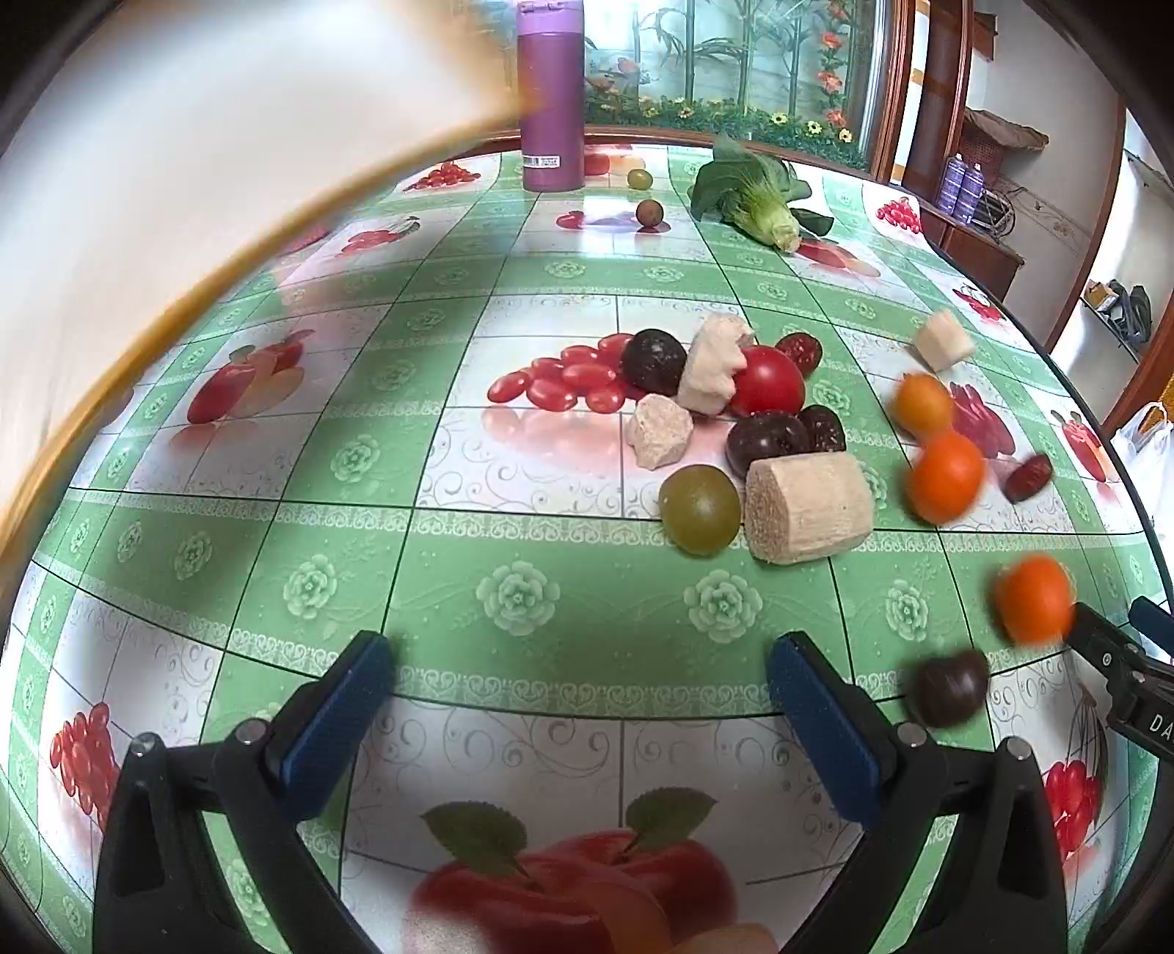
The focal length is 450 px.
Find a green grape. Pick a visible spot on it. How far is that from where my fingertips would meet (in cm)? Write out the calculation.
Where the fingertips would meet: at (579, 622), depth ≈ 13.1 cm
Green grape: at (699, 508), depth ≈ 11.9 cm
Ahead = object depth − fingertip depth = 11.9 − 13.1 = -1.2 cm
Right of the fingertips ≈ 3.2 cm
Down from the fingertips ≈ -3.4 cm
Distance = √(ahead² + right² + down²) = √((-1.2)² + 3.2² + (-3.4)²) = 4.8 cm
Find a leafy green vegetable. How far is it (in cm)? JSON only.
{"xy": [756, 199], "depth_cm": 26.8}
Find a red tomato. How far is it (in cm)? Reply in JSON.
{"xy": [767, 382], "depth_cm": 14.3}
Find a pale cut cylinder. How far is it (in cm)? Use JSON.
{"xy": [808, 507], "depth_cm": 10.7}
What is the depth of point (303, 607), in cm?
11.8
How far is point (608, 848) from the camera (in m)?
0.082
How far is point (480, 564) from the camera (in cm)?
12.9
